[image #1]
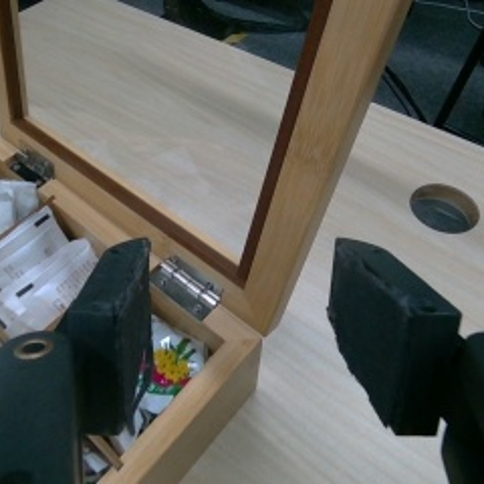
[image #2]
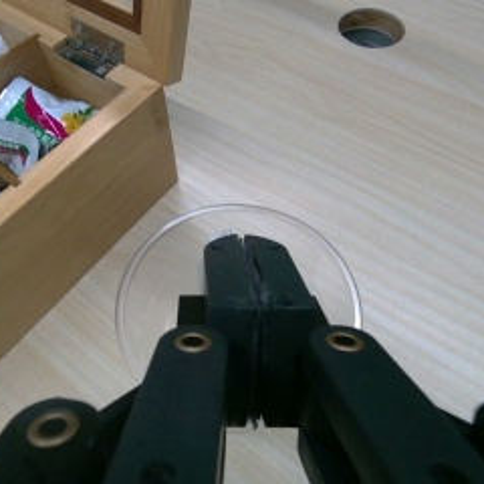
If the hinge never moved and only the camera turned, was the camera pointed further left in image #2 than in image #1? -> no
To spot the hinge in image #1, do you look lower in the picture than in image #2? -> yes
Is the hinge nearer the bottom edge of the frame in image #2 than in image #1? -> no
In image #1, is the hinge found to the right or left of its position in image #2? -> right
